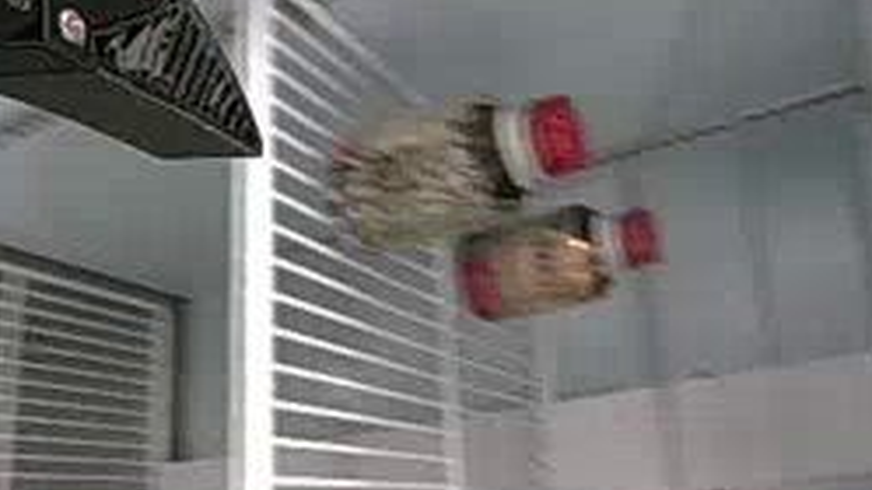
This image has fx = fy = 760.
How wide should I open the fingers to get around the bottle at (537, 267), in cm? Approximately 5.8cm.
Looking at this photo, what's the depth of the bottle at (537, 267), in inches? Approximately 18.9in.
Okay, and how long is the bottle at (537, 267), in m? Approximately 0.126m.
